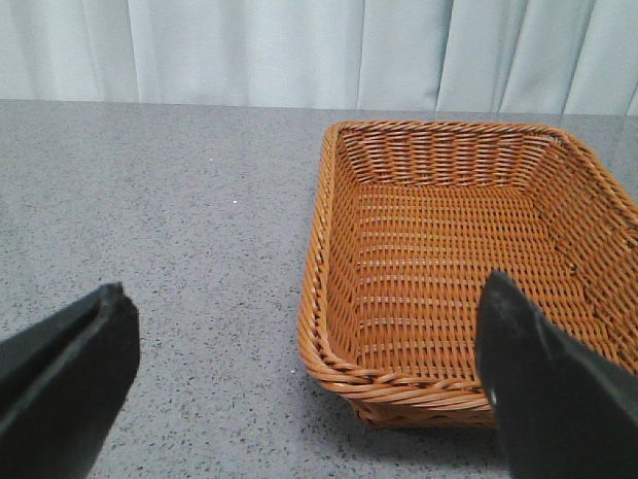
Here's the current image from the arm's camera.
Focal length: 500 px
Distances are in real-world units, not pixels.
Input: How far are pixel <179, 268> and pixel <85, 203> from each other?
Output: 5.9 inches
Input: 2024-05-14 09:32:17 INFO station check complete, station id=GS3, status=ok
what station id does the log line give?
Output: GS3
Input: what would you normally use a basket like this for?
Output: it's normally used for holding or storing small items.
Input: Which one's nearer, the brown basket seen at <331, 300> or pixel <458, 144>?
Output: the brown basket seen at <331, 300>
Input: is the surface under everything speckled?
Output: yes, it's speckled grey
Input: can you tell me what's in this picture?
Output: an empty brown woven basket sits on a speckled grey surface, with a pale panelled backdrop behind and two dark blurry gripper fingers at the sides.
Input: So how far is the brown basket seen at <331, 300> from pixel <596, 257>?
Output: 8.5 inches
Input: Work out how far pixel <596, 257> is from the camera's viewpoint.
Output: 15.0 inches
